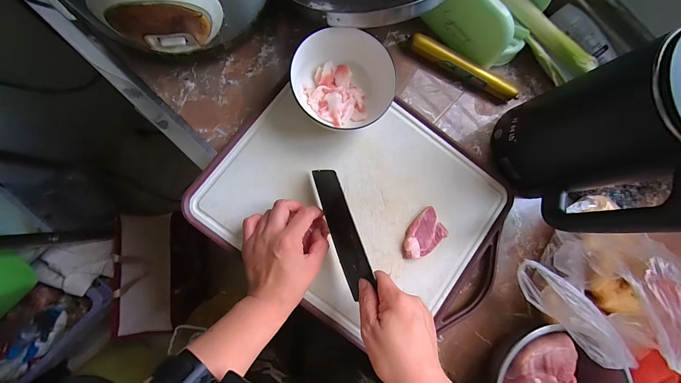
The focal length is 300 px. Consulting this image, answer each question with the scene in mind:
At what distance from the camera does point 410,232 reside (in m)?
0.40

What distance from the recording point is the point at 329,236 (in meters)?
0.39

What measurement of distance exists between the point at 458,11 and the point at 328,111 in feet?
0.76

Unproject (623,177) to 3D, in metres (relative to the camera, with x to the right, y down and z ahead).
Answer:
(0.290, -0.014, 0.303)

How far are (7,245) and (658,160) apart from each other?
1011 millimetres

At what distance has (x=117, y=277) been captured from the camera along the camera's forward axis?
0.84m

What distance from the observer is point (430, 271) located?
40.1 centimetres

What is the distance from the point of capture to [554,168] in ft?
1.21

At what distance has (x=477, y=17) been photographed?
399mm

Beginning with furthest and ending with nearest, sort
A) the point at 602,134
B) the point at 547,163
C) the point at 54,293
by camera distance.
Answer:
the point at 54,293
the point at 547,163
the point at 602,134

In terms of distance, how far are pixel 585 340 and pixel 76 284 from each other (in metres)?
1.03

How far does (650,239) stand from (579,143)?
0.18 metres

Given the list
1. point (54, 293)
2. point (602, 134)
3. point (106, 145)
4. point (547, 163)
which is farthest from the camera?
point (106, 145)

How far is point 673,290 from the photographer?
280 mm

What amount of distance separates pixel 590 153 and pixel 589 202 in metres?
0.13

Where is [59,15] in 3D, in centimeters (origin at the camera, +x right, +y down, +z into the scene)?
(-37.8, -23.7, 39.8)

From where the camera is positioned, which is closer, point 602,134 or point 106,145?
point 602,134

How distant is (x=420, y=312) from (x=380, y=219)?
13.7cm

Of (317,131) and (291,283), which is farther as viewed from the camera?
(317,131)

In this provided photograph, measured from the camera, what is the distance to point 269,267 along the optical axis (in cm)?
31.6

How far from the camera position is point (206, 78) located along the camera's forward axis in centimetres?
40.9

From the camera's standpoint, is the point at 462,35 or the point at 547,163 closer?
the point at 547,163

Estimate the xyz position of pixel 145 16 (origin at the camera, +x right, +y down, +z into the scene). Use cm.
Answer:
(-18.9, -17.0, 28.8)
